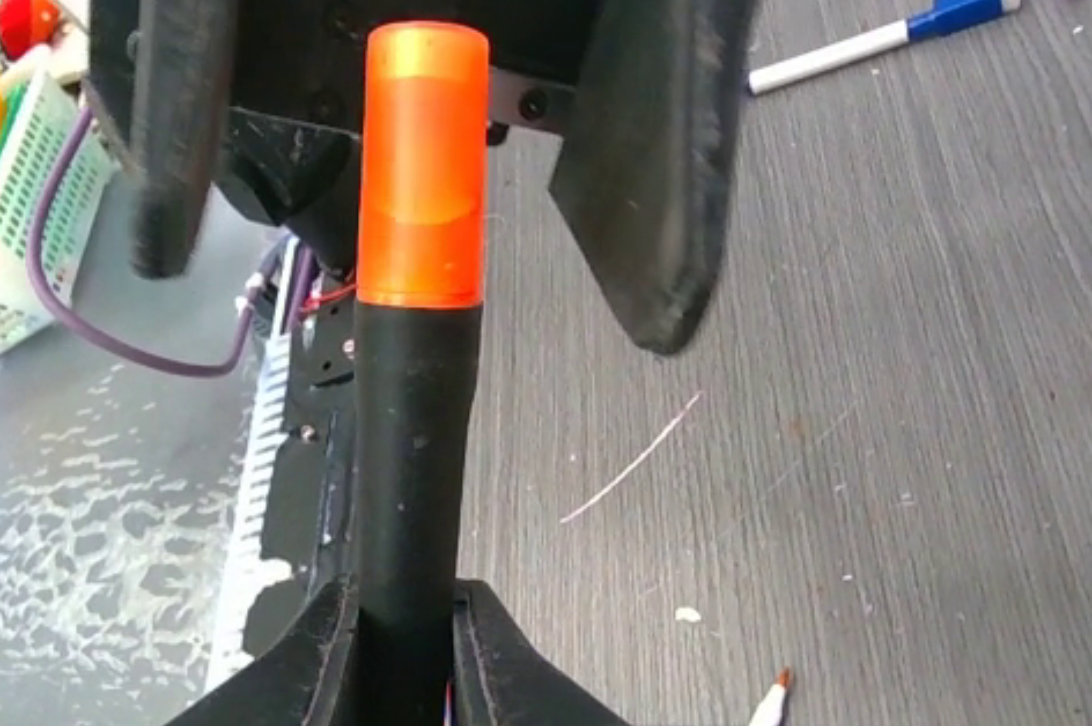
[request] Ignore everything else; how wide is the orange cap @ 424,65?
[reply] Probably around 1.4 cm.
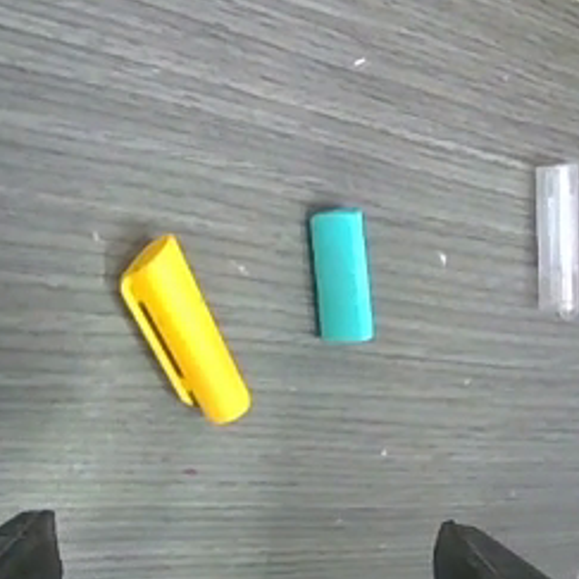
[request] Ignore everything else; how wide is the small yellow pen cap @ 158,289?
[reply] Probably around 1.4 cm.
